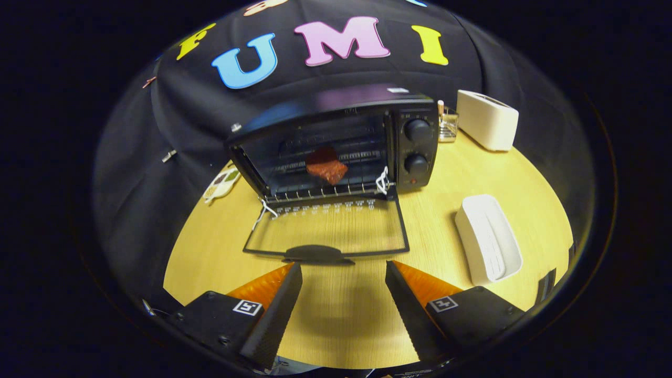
**So how far away from us is the toaster oven door in this picture? It may not be in the frame, in which case answer "n/a".**
11.3 in

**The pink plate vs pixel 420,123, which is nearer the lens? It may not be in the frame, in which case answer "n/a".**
n/a

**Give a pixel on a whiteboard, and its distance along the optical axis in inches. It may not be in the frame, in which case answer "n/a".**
n/a

**Locate the food and estimate the distance from the camera (inches). It may not be in the frame, in which case answer "n/a".**
326,166, 11.4 in

**What's the camera depth reading for pixel 434,114?**
7.1 in

**What's the z-distance of pixel 438,97 from the camera?**
22.6 in

